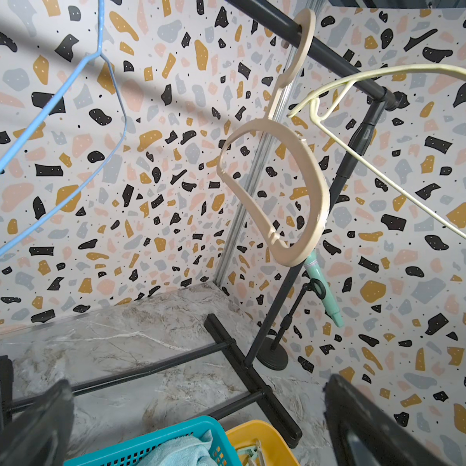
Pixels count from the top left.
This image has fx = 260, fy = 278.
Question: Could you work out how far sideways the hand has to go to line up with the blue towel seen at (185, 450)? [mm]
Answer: The off-center distance of the blue towel seen at (185, 450) from the gripper centerline is 20 millimeters to the left.

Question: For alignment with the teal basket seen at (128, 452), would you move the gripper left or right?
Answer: To reach the teal basket seen at (128, 452), the hand has to go left.

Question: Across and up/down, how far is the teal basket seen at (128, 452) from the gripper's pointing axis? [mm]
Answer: Aligning the claw with the teal basket seen at (128, 452) in the tool frame takes 111 millimeters to the left and 383 millimeters down.

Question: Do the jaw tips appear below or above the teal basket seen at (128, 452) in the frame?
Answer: The jaw tips appear above the teal basket seen at (128, 452) in the frame.

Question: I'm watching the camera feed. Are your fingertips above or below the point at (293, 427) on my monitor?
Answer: The fingertips appear above the point at (293, 427) in the photo.

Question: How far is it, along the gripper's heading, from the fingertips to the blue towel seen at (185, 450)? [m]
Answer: Along the gripper's pointing direction, the blue towel seen at (185, 450) lies ahead of the fingertips by 0.177 meters.

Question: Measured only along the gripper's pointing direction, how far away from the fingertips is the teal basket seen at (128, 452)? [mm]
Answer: Moving straight along its axis, the tool tip reaches the level of the teal basket seen at (128, 452) after 169 millimeters.

